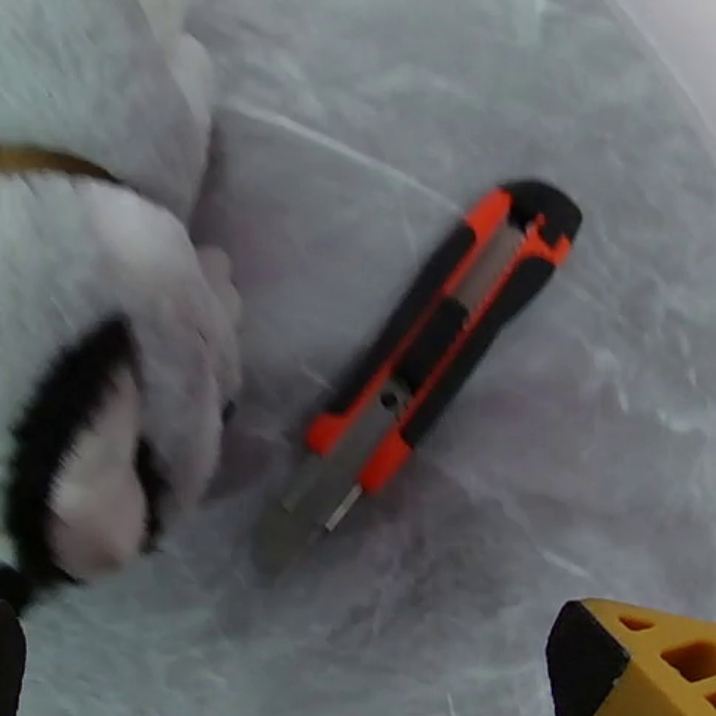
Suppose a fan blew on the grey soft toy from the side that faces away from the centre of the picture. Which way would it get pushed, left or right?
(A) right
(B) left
A
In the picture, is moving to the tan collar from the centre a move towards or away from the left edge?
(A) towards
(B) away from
A
